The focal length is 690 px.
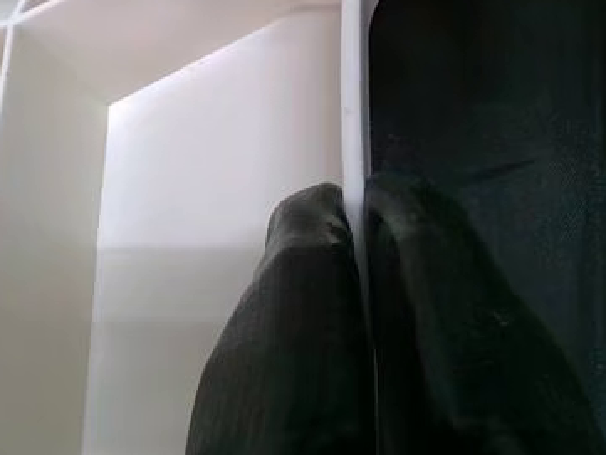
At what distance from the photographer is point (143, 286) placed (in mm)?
141

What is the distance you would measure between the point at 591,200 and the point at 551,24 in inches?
1.58

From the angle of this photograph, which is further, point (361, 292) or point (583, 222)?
point (583, 222)

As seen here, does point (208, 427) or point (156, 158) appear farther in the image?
point (156, 158)

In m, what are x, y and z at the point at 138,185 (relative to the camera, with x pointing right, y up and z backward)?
(-0.037, 0.009, -0.151)

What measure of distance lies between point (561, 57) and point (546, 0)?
0.01 meters

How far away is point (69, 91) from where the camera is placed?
0.472 ft

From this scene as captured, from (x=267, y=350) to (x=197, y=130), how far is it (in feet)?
0.31

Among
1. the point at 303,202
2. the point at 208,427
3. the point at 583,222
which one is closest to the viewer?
the point at 208,427

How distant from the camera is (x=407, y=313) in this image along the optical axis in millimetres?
68

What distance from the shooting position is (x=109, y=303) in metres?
0.14

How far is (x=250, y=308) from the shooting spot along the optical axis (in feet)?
0.23

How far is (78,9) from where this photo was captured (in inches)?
5.09

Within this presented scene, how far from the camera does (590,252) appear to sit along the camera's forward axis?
5.06 inches

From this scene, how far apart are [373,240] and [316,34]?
76 millimetres

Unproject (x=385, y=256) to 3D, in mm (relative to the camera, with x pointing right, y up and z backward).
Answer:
(9, -3, -77)

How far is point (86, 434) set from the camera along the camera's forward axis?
0.432 ft

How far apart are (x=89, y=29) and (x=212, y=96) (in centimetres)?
3.0

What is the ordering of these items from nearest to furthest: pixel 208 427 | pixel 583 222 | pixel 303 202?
pixel 208 427 → pixel 303 202 → pixel 583 222

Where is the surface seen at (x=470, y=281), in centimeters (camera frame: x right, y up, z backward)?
(1.6, -0.5, -6.7)

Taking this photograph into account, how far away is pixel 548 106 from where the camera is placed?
13.8 centimetres

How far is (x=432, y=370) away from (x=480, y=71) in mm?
98
